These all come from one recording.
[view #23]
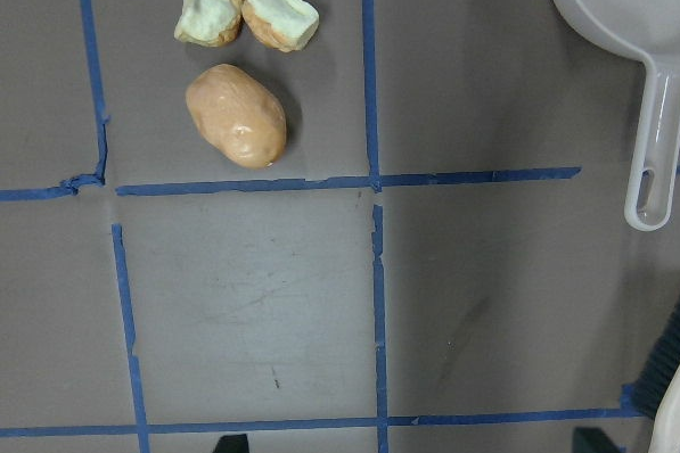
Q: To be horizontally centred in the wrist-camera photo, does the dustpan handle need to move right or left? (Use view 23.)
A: Left.
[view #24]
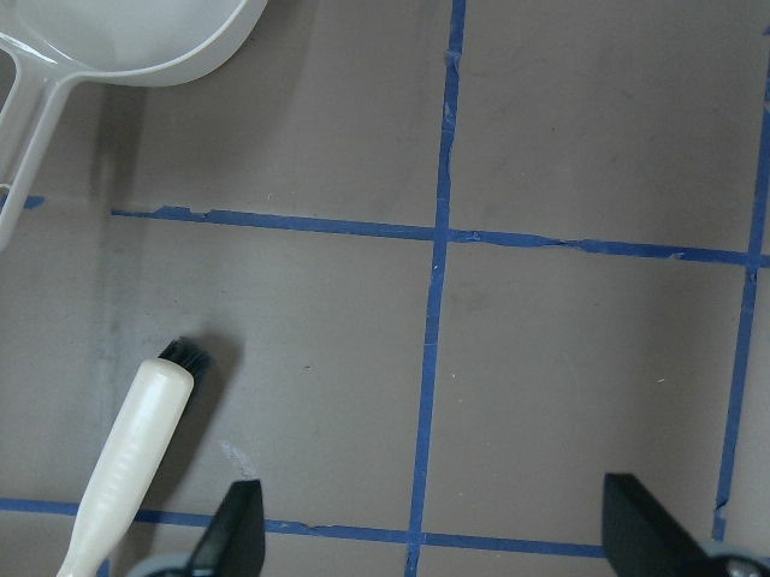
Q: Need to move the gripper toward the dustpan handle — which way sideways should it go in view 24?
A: Left.
